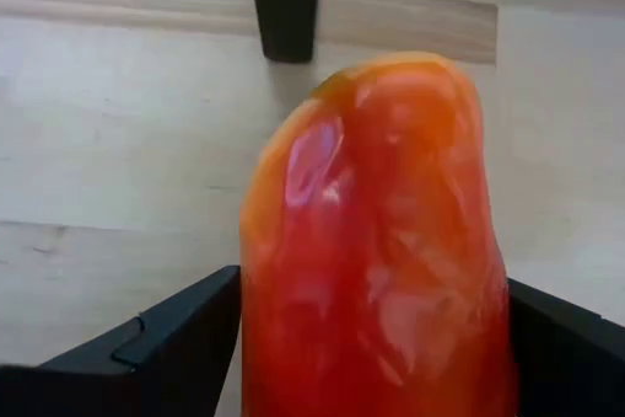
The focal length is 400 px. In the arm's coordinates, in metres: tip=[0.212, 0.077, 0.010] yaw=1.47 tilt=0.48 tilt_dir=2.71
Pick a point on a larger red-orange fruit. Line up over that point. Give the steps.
Larger red-orange fruit: pixel (373, 210)
Spot straight below the gripper: (358, 283)
Gap right in the picture ≈ -0.007 m (measured parallel to the ground, though from here the point appears right of the landing spot)
Gap up in the picture ≈ 0.015 m
Picture right, in the arm's axes = (cos(yaw), sin(yaw)) = (cos(1.47), sin(1.47)) = (0.101, 0.995)
Picture up, in the arm's axes = (-sin(yaw), cos(yaw)) = (-0.995, 0.101)
Move = gap right × picture right + gap up × picture up = -0.007 × (0.101, 0.995) + 0.015 × (-0.995, 0.101) = (-0.016, -0.005) m
New position = tip + move = (0.212, 0.077) + (-0.016, -0.005) = (0.196, 0.072) m
Distance to move = √((-0.016)² + (-0.005)²) = 0.017 m
Lined up before the move (within 0.02 m)? 0.017 < 0.02, so yes
